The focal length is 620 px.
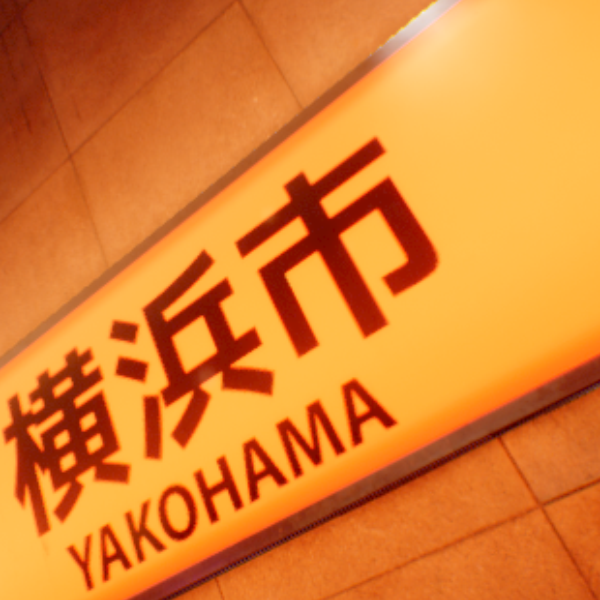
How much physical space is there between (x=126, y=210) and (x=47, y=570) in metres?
2.05

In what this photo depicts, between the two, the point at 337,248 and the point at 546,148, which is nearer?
the point at 546,148

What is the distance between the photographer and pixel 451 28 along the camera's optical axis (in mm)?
2664

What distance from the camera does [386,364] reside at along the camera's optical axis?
2.55m

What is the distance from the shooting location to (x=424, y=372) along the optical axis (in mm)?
2472

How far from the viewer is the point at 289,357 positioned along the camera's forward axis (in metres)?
2.76

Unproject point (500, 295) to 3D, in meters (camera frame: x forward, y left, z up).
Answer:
(2.39, -0.73, 0.02)

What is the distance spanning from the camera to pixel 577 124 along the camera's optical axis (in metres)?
2.37

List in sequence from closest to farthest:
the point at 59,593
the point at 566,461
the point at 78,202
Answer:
the point at 566,461 < the point at 59,593 < the point at 78,202

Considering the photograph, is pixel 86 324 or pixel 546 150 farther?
pixel 86 324

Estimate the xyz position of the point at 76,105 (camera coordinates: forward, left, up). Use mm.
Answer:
(4051, 1531, 1327)

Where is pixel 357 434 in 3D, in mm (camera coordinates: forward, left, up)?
(2554, -218, -540)

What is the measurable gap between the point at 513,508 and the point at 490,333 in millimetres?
663

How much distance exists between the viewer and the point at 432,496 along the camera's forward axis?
257 centimetres

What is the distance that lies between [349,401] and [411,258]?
639 millimetres

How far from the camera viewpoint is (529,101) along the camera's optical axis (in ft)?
8.08

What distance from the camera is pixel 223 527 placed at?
2.76 metres

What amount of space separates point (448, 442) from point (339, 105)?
154 centimetres

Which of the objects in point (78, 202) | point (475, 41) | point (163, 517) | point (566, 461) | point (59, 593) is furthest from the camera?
point (78, 202)

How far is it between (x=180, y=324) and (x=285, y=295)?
23.8 inches

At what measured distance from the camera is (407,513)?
261 cm

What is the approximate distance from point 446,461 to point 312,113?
1.65m

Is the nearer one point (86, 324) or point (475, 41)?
point (475, 41)
